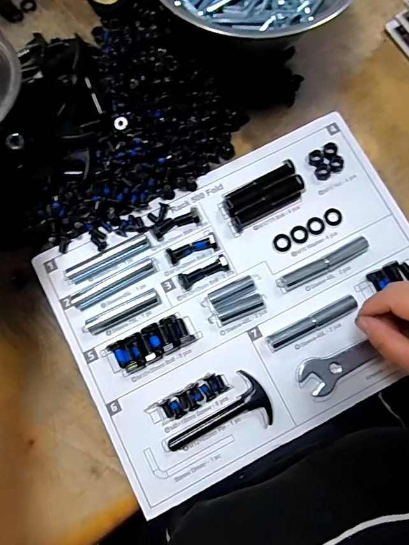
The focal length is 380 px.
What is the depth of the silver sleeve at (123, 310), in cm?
38.5
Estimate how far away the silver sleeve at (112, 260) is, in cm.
39.3
